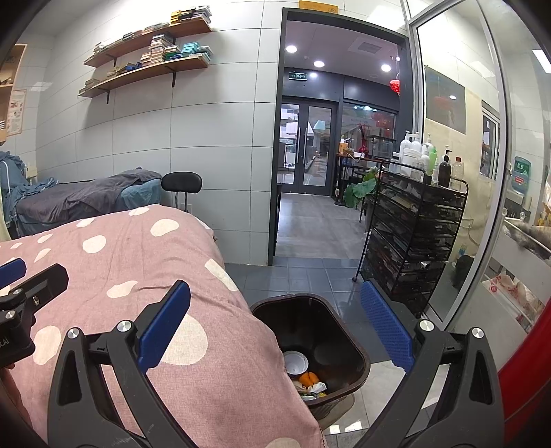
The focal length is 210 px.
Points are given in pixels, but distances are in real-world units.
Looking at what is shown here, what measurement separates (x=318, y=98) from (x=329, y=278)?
3.782 m

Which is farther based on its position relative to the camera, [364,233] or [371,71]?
[371,71]

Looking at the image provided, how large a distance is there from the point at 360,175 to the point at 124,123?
405.4 centimetres

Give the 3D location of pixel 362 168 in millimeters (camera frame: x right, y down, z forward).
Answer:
(1725, -1102, 3948)

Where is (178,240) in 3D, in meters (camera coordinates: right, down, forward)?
(-0.190, 0.033, 0.380)

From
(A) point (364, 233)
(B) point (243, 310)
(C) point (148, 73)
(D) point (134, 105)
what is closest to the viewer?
(B) point (243, 310)

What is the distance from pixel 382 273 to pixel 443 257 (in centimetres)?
37.4

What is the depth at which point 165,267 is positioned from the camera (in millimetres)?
306

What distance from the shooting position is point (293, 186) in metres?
4.537

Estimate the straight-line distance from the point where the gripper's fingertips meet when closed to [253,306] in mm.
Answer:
393

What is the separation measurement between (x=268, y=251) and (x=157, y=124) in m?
1.237

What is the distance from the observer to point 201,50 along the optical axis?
0.931 m

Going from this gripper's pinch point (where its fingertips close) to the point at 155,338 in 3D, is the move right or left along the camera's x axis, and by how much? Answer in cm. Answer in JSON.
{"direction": "left", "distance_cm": 5.1}

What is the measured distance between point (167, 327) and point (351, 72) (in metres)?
4.849

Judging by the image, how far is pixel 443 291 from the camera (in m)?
1.175

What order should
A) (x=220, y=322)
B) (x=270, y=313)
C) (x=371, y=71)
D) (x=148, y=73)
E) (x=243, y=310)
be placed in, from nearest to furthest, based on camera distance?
(x=220, y=322)
(x=243, y=310)
(x=270, y=313)
(x=148, y=73)
(x=371, y=71)

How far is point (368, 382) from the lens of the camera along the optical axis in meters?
0.679

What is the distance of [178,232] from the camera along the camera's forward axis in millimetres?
404

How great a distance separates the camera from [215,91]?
114.4 centimetres

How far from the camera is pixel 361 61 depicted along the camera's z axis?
2.802 meters

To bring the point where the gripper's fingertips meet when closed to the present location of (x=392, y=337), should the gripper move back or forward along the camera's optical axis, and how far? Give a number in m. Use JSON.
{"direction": "back", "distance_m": 0.056}

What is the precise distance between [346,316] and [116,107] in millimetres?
2228

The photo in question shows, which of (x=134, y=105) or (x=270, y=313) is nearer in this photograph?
(x=270, y=313)

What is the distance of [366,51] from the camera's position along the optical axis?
7.633 ft

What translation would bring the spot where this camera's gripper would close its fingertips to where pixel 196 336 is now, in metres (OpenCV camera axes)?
(-0.084, 0.079, 0.054)

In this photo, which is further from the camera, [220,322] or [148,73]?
[148,73]

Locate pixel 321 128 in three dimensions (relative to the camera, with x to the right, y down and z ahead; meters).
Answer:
(0.946, -1.985, 4.078)
